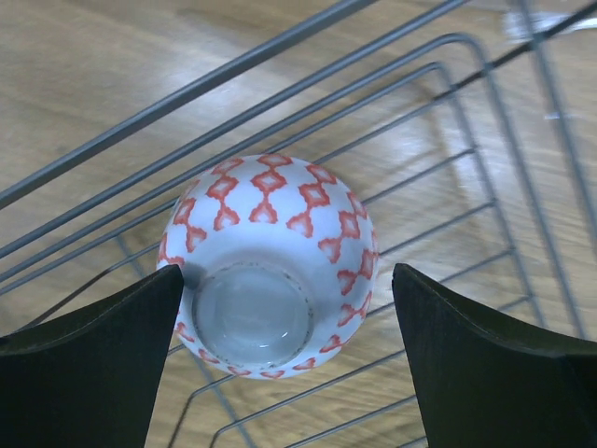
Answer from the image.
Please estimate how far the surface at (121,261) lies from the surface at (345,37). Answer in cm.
18.5 centimeters

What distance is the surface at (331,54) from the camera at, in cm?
19.5 centimeters

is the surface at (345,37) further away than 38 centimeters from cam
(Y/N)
N

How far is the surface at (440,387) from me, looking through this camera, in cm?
9.9 centimeters

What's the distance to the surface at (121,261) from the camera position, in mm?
226 millimeters

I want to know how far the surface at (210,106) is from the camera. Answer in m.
0.203 meters

